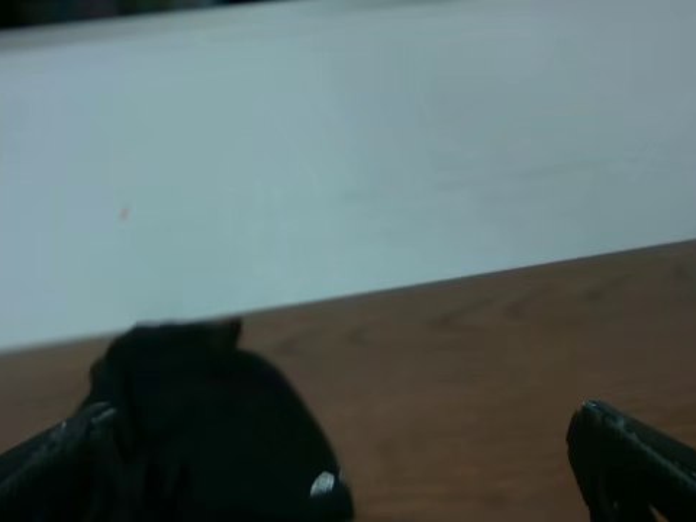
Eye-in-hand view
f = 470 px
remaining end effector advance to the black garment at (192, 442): 23.8 cm.
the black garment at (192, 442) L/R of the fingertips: Left.
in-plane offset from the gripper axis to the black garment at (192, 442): Left by 14.2 cm and down by 26.2 cm.
